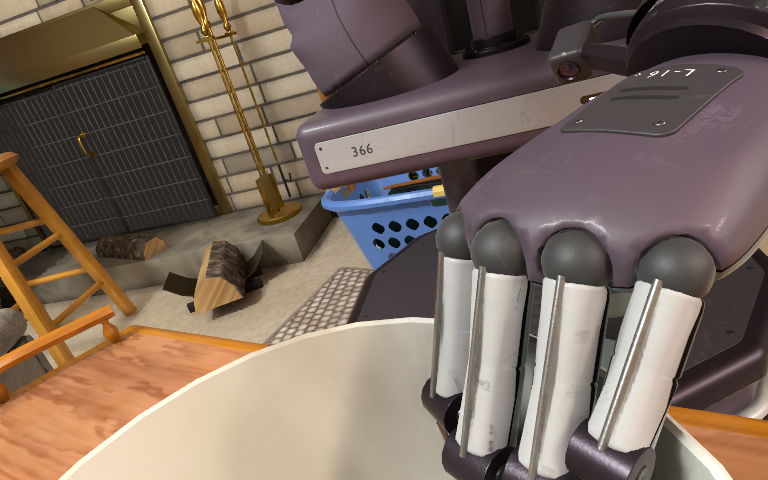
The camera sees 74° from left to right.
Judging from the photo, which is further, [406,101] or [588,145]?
[406,101]

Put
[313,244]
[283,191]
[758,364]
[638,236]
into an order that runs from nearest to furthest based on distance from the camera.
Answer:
[638,236], [758,364], [313,244], [283,191]

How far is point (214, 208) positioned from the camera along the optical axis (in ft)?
6.76

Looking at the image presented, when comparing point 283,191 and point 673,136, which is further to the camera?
point 283,191

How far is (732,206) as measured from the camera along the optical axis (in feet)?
0.36

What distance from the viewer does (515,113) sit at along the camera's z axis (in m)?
0.50

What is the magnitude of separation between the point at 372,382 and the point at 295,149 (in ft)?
5.94

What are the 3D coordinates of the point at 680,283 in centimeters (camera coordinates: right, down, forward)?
(6.1, 0.9, 10.6)

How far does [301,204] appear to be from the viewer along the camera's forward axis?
1.95 meters

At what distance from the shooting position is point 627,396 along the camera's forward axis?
110mm

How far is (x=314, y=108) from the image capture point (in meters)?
1.85

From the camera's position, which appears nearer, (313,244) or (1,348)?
(1,348)

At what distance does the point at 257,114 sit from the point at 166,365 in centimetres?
146.1

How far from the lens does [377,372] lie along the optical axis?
0.20 meters

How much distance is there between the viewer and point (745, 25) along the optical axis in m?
0.14

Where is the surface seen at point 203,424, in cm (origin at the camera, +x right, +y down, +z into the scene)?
(-6.6, 6.8, 18.9)

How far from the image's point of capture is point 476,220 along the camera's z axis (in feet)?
0.47

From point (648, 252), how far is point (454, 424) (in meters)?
0.08

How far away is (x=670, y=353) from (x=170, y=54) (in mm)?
2062

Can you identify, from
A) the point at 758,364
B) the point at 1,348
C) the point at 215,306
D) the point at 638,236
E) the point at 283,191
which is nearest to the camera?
the point at 638,236

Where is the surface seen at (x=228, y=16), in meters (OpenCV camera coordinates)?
(-0.534, -0.767, 1.761)

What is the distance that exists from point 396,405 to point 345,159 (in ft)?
1.28

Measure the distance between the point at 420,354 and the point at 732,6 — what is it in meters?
0.14
